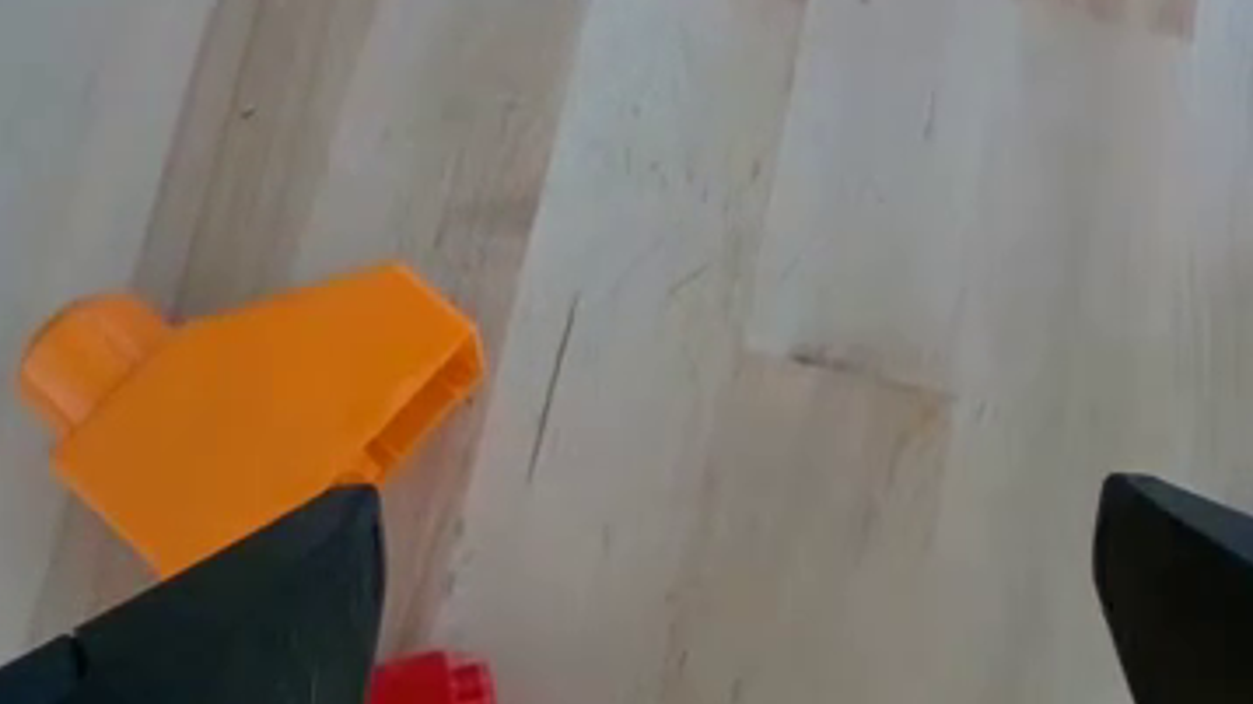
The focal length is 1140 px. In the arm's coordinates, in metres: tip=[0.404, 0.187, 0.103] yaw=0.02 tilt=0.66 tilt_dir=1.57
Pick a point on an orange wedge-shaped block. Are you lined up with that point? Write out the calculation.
Orange wedge-shaped block: pixel (264, 404)
Spot straight below the gripper: (704, 625)
Error right in the image ≈ -0.073 m
Error up in the image ≈ 0.033 m
Image right, in the arm's axes = (cos(yaw), sin(yaw)) = (cos(0.02), sin(0.02)) = (1.000, 0.020)
Image up, in the arm's axes = (-sin(yaw), cos(yaw)) = (-0.020, 1.000)
Move = error right · image right + error up · image up = -0.073 · (1.000, 0.020) + 0.033 · (-0.020, 1.000) = (-0.074, 0.032) m
New position = tip + move = (0.404, 0.187) + (-0.074, 0.032) = (0.330, 0.219) m
Length of the move = √((-0.074)² + 0.032²) = 0.081 m
Lined up (within 0.02 m)? 0.081 ≥ 0.02, so no
